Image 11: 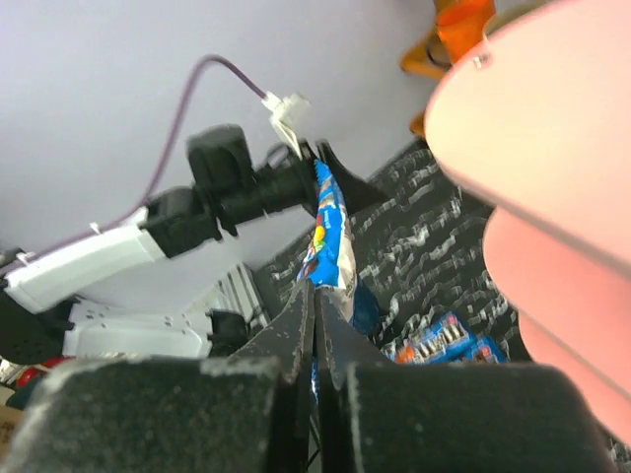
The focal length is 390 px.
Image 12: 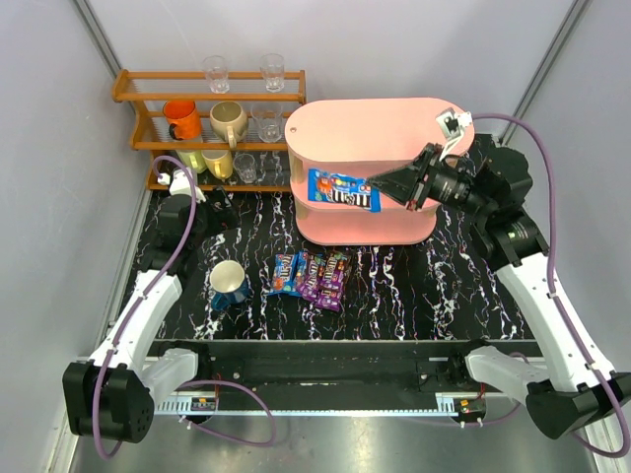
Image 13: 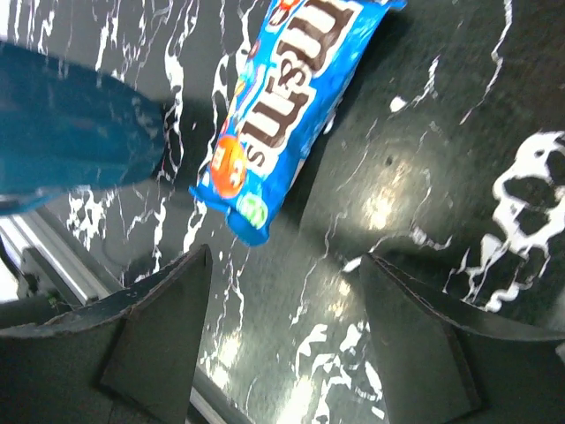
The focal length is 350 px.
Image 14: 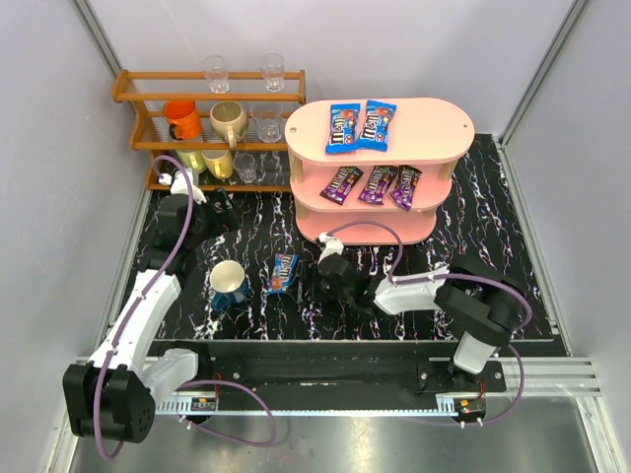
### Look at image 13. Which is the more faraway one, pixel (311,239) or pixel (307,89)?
It would be pixel (311,239).

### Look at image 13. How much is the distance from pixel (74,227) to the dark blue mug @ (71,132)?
The distance is about 180 millimetres.

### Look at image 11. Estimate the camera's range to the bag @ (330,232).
Close to 178 millimetres.

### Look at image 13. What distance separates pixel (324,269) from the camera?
Roughly 174 millimetres from the viewpoint.

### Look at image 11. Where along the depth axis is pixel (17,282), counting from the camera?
About 438 millimetres from the camera.

